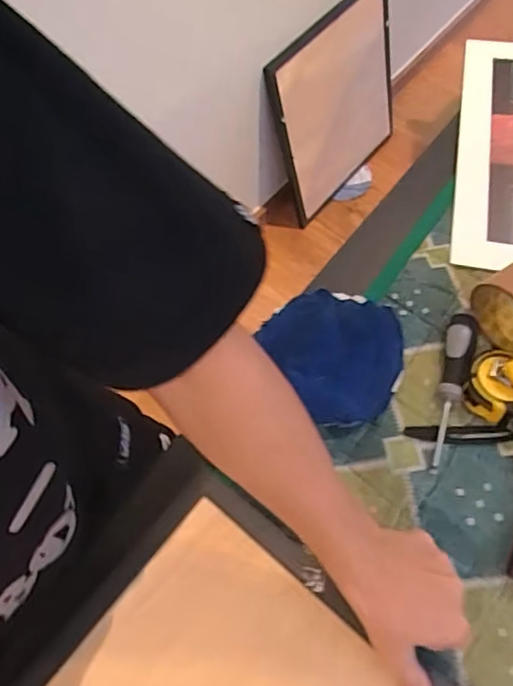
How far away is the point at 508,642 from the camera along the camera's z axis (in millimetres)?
486

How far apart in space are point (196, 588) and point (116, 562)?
75 mm

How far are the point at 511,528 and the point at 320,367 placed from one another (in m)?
0.218

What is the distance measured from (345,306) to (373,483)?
18.1 centimetres

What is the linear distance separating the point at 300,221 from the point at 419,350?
42.43 inches

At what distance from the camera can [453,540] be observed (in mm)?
522

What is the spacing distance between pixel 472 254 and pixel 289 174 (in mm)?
943

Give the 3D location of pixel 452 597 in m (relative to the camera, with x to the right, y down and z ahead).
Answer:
(0.141, 0.179, 0.433)

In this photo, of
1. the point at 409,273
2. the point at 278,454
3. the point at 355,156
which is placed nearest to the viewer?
the point at 278,454

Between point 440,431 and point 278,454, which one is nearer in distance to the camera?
point 278,454

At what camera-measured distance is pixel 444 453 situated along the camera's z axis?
1.810ft

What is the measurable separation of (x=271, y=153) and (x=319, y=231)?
0.282 metres

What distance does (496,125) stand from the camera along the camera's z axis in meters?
0.722

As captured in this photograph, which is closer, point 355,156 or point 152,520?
point 152,520

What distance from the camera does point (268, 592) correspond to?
0.503 m

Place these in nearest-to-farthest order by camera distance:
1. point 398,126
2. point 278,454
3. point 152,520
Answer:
1. point 278,454
2. point 152,520
3. point 398,126

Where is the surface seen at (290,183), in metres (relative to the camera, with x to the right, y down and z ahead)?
(0.096, -0.444, 1.527)

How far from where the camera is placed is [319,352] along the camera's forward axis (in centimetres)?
58.5

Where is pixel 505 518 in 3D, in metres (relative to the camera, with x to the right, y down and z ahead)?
(0.221, 0.152, 0.525)

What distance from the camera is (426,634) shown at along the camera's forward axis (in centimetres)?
43.2

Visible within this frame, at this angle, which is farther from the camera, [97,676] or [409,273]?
[409,273]

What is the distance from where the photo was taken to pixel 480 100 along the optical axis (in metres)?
0.753

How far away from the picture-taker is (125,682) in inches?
18.91
